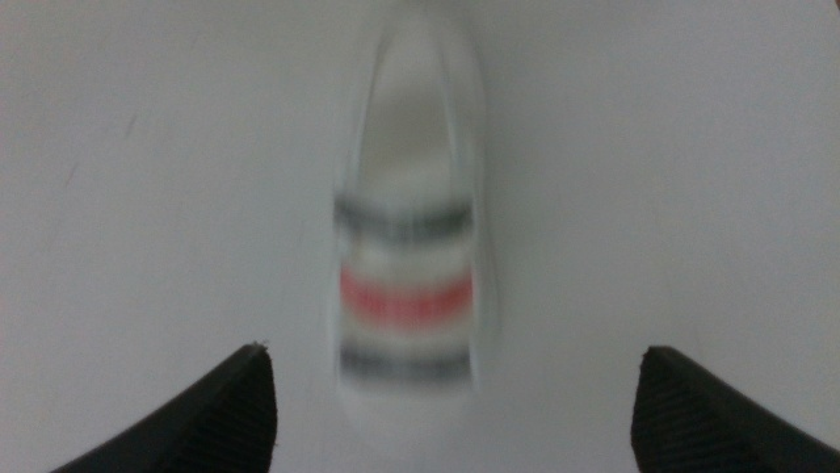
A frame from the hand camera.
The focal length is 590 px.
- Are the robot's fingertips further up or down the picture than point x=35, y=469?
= Up.
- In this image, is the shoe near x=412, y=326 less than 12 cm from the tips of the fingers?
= Yes.
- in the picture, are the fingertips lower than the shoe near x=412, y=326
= Yes.
